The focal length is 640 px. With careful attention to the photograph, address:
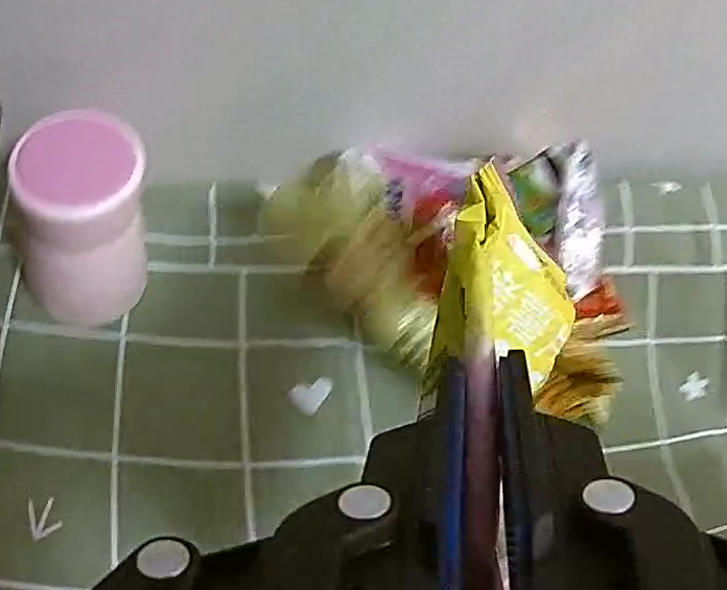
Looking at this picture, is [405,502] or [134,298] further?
[134,298]

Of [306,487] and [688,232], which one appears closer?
[306,487]

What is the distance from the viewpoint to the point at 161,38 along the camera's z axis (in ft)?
0.71

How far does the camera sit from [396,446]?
0.10 m

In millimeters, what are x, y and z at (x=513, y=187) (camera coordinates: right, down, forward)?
(57, -41, 240)

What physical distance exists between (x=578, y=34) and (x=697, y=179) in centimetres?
12.8

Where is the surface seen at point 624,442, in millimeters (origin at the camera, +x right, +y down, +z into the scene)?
(116, 70, 271)

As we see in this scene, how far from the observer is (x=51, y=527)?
0.19 meters

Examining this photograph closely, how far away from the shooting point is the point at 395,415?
253 millimetres

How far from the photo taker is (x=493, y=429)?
0.11 meters

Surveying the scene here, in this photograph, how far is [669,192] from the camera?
11.22 inches

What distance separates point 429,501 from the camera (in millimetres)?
83

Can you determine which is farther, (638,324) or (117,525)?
(638,324)

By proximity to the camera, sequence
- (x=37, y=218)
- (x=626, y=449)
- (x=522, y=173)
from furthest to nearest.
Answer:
(x=626, y=449) → (x=522, y=173) → (x=37, y=218)

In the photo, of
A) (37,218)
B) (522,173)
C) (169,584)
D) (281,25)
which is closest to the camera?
(169,584)

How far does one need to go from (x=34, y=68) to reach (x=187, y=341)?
12.4 cm

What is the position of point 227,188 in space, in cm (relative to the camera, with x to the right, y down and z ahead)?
(-6.2, -4.6, 28.1)

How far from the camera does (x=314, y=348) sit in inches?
10.21

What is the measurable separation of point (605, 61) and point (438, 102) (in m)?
0.07

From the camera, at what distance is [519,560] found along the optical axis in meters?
0.07

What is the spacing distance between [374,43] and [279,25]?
0.04 metres

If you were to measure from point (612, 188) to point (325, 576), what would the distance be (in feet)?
0.86

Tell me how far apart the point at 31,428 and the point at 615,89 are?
0.27 metres
